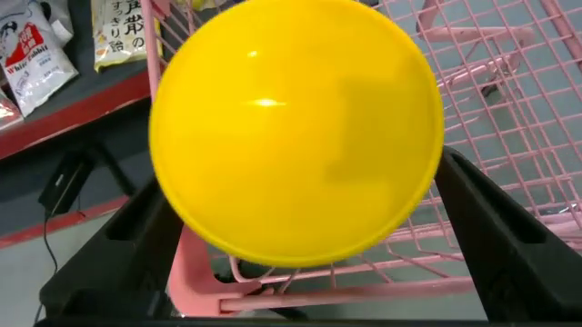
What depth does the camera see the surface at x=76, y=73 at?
about 52.4 cm
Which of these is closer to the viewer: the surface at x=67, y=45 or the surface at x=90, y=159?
the surface at x=67, y=45
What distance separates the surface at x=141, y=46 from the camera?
about 48.3 cm
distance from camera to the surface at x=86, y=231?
about 106.0 cm
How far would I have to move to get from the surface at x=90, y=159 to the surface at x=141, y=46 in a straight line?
about 69.0 cm
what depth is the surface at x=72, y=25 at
about 55.3 cm
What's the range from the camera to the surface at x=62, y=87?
about 53.5 cm
